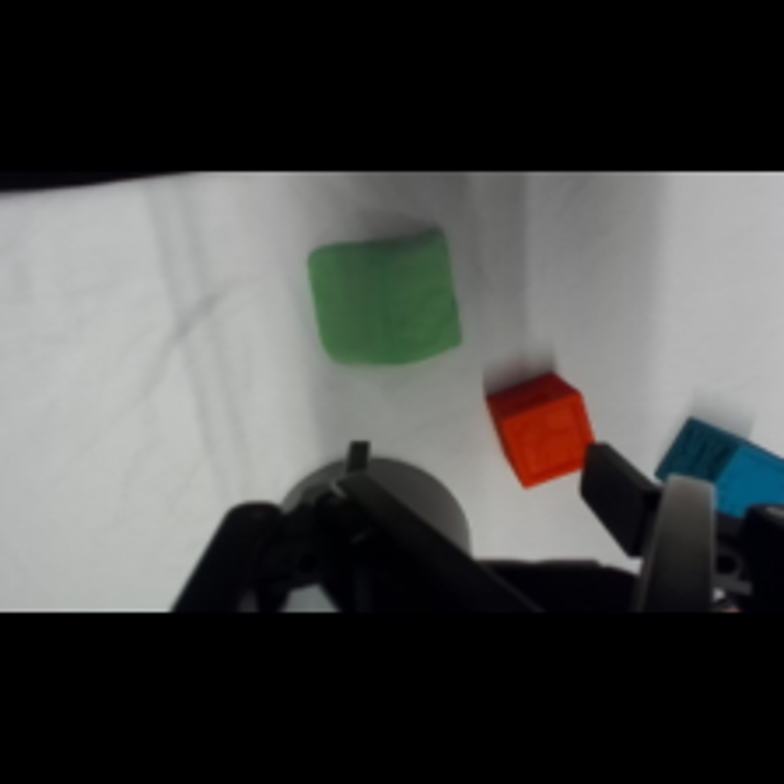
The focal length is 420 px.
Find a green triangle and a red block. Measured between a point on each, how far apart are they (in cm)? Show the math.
Green triangle: at (386, 299), depth: about 28.1 cm
Red block: at (540, 425), depth: about 28.5 cm
Offset across the image: about 13.3 cm
Depth offset = 28.5 - 28.1 = 0.4 cm
Total distance = sqrt(offset across the image^2 + depth offset^2) = sqrt(13.3^2 + 0.4^2) = 13.3 cm
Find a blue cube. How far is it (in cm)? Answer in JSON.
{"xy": [722, 463], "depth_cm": 29.7}
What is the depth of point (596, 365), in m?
0.326
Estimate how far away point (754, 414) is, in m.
0.337
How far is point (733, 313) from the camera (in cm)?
31.7
